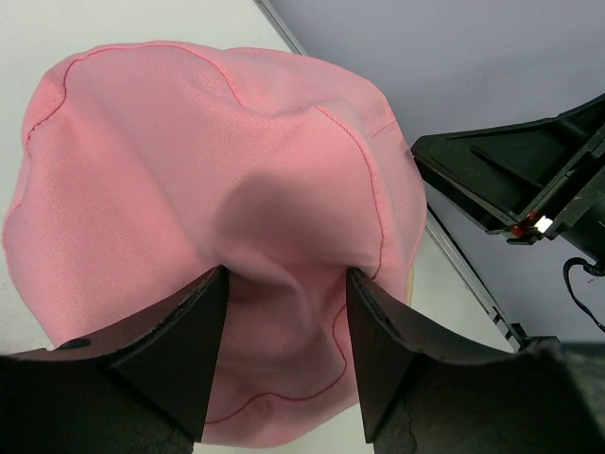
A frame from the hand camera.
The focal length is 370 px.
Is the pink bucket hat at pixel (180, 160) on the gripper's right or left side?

Left.

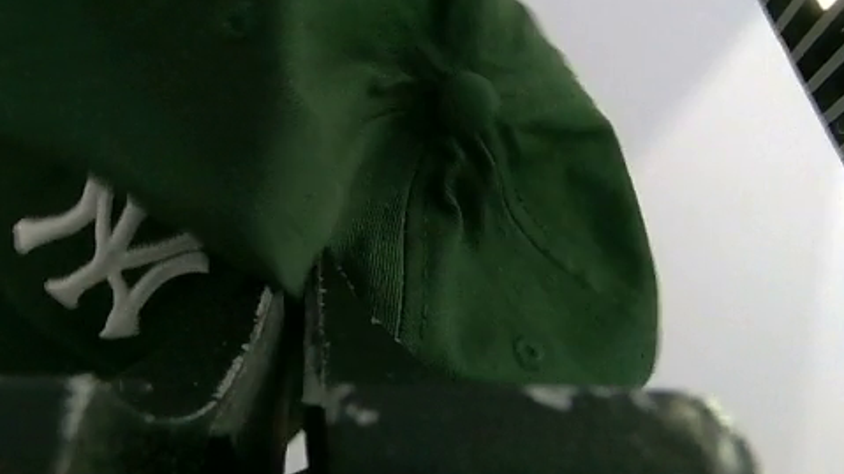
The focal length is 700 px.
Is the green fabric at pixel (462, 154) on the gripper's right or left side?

Right.

